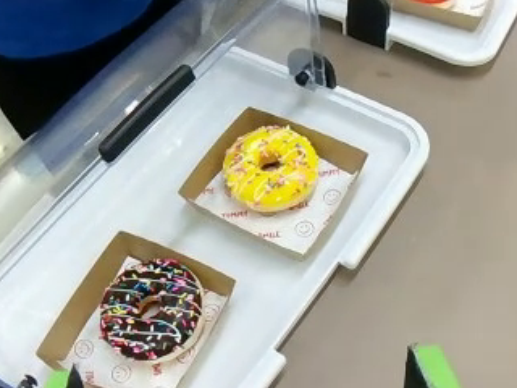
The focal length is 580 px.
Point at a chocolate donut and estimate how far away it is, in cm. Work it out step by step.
Position in the image: (162, 285)
Endpoints: (100, 310), (201, 310)
Size in pixels = 201 − 100 = 101 px
Actual size ≈ 9.0 cm
Depth = focal length × actual size ÷ size in pixels = 580 × 9.0 ÷ 101 = 51.7 cm
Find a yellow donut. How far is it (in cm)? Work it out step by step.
Position in the image: (269, 168)
Endpoints: (223, 169), (317, 169)
Size in pixels = 317 − 223 = 94 px
Actual size ≈ 9.1 cm
Depth = focal length × actual size ÷ size in pixels = 580 × 9.1 ÷ 94 = 56.1 cm
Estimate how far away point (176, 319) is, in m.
0.485
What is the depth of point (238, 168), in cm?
56.6
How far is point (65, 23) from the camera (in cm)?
70.3
